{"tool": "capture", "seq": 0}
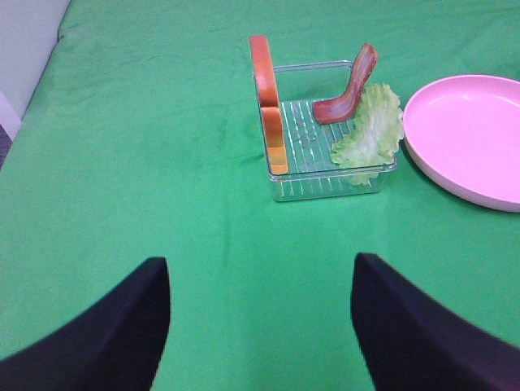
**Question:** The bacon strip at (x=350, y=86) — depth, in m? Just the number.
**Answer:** 0.521

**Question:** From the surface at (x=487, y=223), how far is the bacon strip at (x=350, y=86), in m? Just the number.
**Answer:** 0.228

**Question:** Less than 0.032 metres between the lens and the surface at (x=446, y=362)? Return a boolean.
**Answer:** False

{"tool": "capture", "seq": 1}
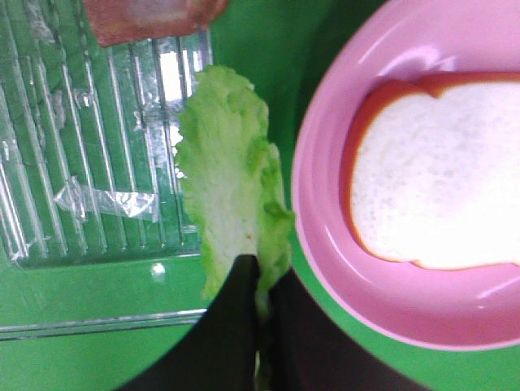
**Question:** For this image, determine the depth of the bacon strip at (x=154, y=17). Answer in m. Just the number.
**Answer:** 0.184

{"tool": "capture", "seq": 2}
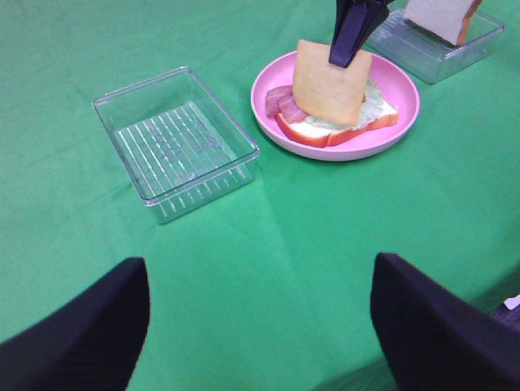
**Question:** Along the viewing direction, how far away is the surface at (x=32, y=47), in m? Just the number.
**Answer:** 0.677

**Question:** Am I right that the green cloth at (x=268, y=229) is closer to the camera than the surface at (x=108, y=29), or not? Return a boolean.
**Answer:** True

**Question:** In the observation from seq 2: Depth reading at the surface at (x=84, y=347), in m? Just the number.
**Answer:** 0.079

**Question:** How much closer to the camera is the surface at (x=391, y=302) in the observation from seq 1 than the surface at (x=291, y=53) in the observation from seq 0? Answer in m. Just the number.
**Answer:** 0.403

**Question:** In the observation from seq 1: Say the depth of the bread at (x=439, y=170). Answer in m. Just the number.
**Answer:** 0.194

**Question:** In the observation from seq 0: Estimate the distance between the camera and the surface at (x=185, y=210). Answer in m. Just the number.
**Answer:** 0.440

